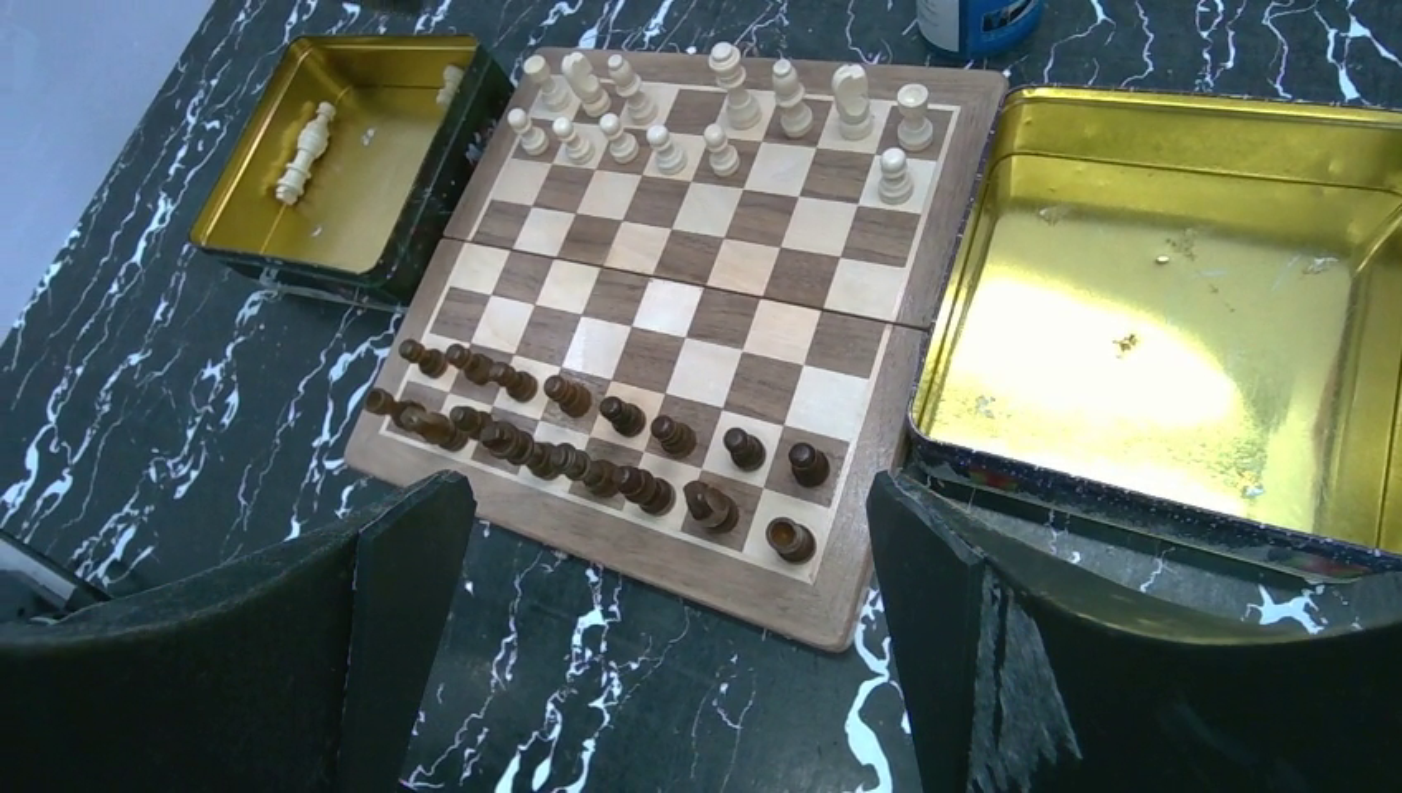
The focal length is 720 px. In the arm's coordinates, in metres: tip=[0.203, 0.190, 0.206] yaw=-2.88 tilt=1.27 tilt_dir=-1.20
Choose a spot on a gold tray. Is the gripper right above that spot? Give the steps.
Gold tray: at (1166, 356)
Where the gripper would land: (814, 587)
Error right in the picture: about 0.154 m
Error up in the picture: about 0.090 m
Picture right, in the arm's axes = (cos(yaw), sin(yaw)) = (cos(-2.88), sin(-2.88)) = (-0.966, -0.259)
Picture up, in the arm's axes = (-sin(yaw), cos(yaw)) = (0.259, -0.966)
Move = error right * picture right + error up * picture up = 0.154 * (-0.966, -0.259) + 0.090 * (0.259, -0.966) = (-0.125, -0.127) m
Goal = tip + move = (0.203, 0.190) + (-0.125, -0.127) = (0.078, 0.063) m
Distance to move = sqrt((-0.125)^2 + (-0.127)^2) = 0.178 m
Lined up (within 0.02 m)? 0.178 >= 0.02, so no
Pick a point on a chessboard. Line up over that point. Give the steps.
Chessboard: at (718, 301)
Where the gripper would land: (814, 587)
Error right in the picture: about -0.037 m
Error up in the picture: about 0.138 m
Picture right, in the arm's axes = (cos(yaw), sin(yaw)) = (cos(-2.88), sin(-2.88)) = (-0.966, -0.259)
Picture up, in the arm's axes = (-sin(yaw), cos(yaw)) = (0.259, -0.966)
Move = error right * picture right + error up * picture up = -0.037 * (-0.966, -0.259) + 0.138 * (0.259, -0.966) = (0.071, -0.124) m
Goal = tip + move = (0.203, 0.190) + (0.071, -0.124) = (0.274, 0.066) m
Distance to move = sqrt(0.071^2 + (-0.124)^2) = 0.143 m
Lined up already (within 0.02 m)? 0.143 >= 0.02, so no
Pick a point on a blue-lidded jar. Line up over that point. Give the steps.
Blue-lidded jar: at (976, 32)
Where the gripper would land: (814, 587)
Error right in the picture: about 0.102 m
Error up in the picture: about 0.273 m
Picture right, in the arm's axes = (cos(yaw), sin(yaw)) = (cos(-2.88), sin(-2.88)) = (-0.966, -0.259)
Picture up, in the arm's axes = (-sin(yaw), cos(yaw)) = (0.259, -0.966)
Move = error right * picture right + error up * picture up = 0.102 * (-0.966, -0.259) + 0.273 * (0.259, -0.966) = (-0.028, -0.290) m
Goal = tip + move = (0.203, 0.190) + (-0.028, -0.290) = (0.175, -0.100) m
Distance to move = sqrt((-0.028)^2 + (-0.290)^2) = 0.291 m
Lined up already (within 0.02 m)? 0.291 >= 0.02, so no
